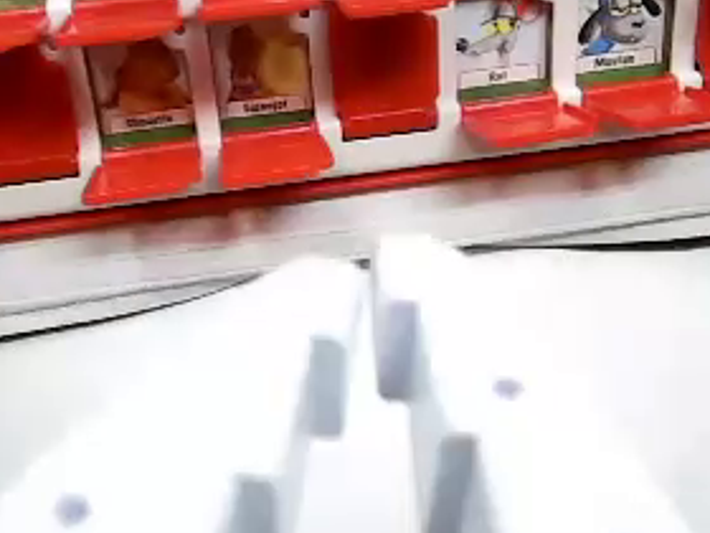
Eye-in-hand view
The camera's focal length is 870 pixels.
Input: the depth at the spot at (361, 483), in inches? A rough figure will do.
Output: 10 inches
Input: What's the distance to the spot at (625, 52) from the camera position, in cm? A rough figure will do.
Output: 24 centimetres
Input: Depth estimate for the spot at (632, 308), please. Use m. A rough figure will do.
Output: 0.26 metres
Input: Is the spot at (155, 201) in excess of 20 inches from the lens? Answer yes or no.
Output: No
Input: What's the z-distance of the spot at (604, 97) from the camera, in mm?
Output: 237 millimetres
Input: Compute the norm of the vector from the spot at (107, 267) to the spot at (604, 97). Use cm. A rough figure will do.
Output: 14 centimetres
